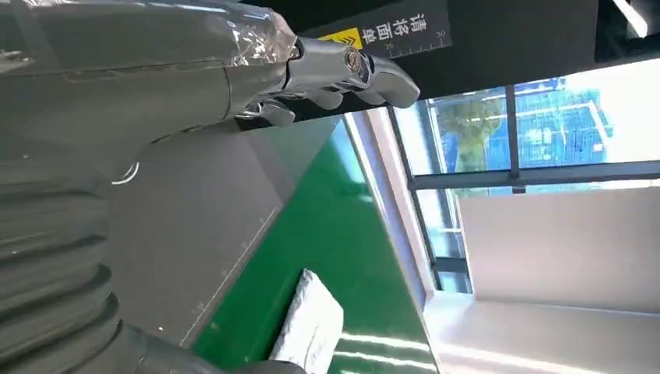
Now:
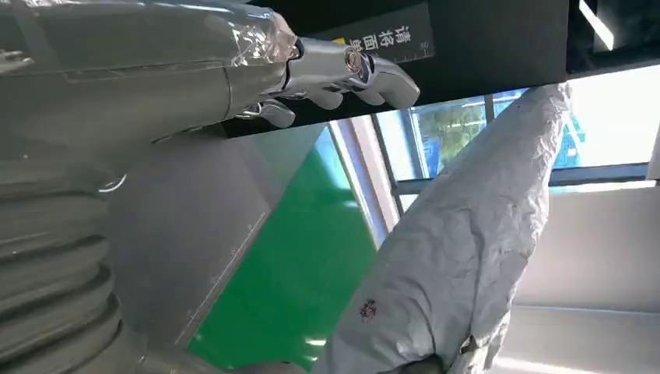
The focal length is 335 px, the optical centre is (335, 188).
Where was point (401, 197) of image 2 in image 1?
[418, 192]
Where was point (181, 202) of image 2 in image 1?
[193, 195]
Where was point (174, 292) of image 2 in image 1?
[186, 284]
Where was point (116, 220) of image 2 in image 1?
[128, 212]
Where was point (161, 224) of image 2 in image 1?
[173, 216]
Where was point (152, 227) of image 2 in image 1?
[164, 220]
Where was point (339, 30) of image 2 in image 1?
[352, 20]
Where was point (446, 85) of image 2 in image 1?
[463, 77]
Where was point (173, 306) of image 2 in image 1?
[185, 298]
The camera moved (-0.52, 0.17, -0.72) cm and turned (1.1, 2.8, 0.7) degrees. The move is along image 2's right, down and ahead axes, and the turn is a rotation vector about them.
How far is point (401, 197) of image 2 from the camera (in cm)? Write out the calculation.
In image 1: (418, 192)
Lens distortion: small
Corrected for the turn = (418, 192) rotated by (-1.1, -2.8, -0.7) degrees = (401, 197)
Disparity in x = 401 - 401 = 0 px, too small to triangulate
Depth by eye ~ 312.3 cm
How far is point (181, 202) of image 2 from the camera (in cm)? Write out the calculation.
In image 1: (193, 195)
Lens distortion: small
Corrected for the turn = (193, 195) rotated by (-1.1, -2.8, -0.7) degrees = (173, 204)
Disparity in x = 173 - 181 = -8 px, too small to triangulate
Depth by eye ~ 39.1 cm
